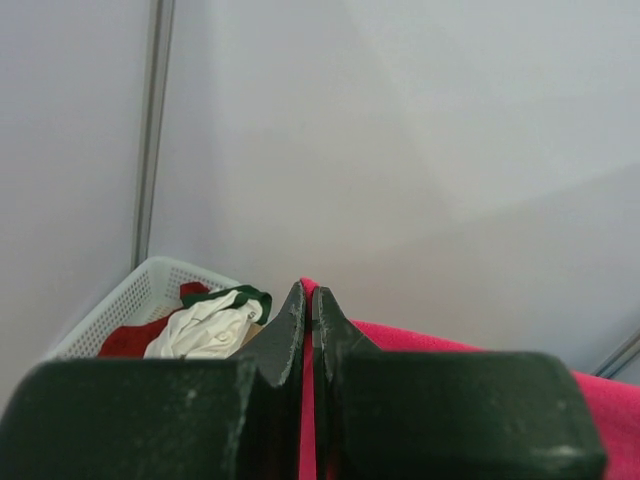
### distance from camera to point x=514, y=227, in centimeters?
approx. 81.7cm

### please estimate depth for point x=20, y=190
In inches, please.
approx. 17.0in

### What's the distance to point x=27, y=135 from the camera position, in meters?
approx. 0.418m

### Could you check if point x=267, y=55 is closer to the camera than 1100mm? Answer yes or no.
yes

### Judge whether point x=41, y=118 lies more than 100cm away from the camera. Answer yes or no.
no

